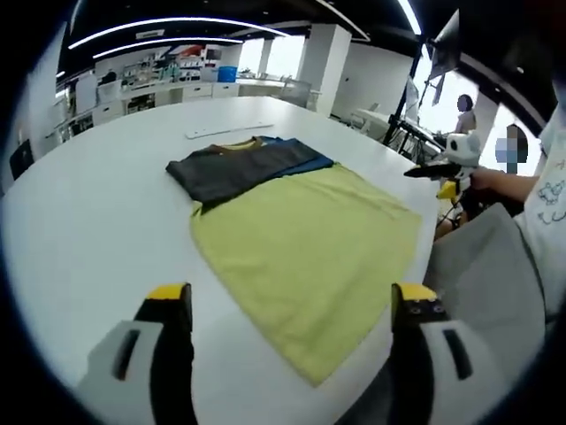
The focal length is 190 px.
(1) The spot at (363,263) further away than the spot at (324,217)?
Solution: no
(2) how far apart the spot at (346,112) and the spot at (350,265)
Solution: ~528.5cm
(3) The spot at (346,112) or the spot at (355,253), farther from camera?
Solution: the spot at (346,112)
(4) Roughly how far is the spot at (386,136) from the spot at (280,276) in the actual scene?
Solution: ~104.4cm
(5) checking depth order, the spot at (280,276) or the spot at (350,265) nearer the camera?
Solution: the spot at (280,276)
(6) What is the depth value of the spot at (386,136)?
Solution: ~91.7cm
